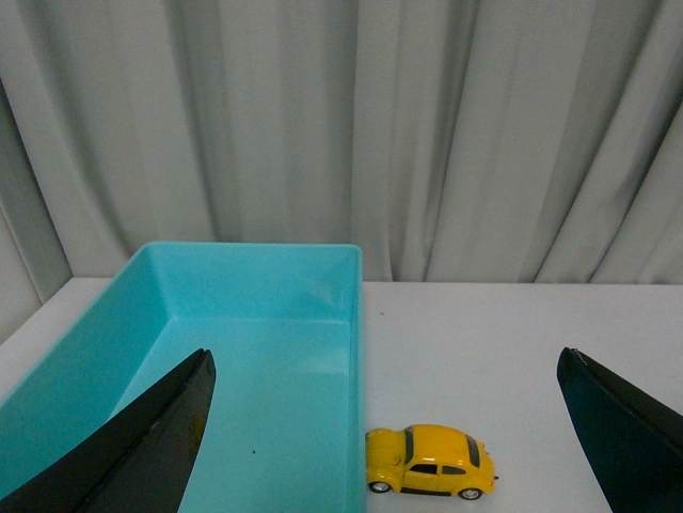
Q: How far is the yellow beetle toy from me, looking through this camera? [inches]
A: 12.3
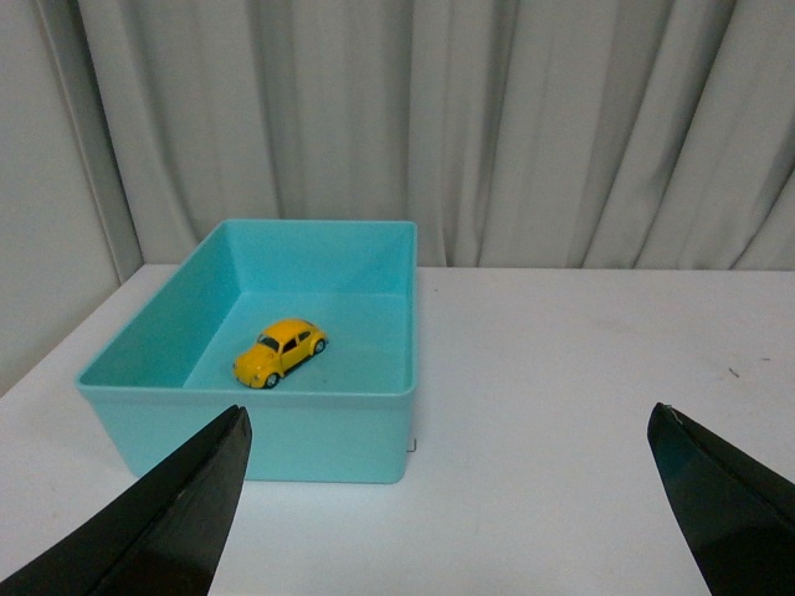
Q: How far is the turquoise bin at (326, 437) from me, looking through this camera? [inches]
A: 13.9
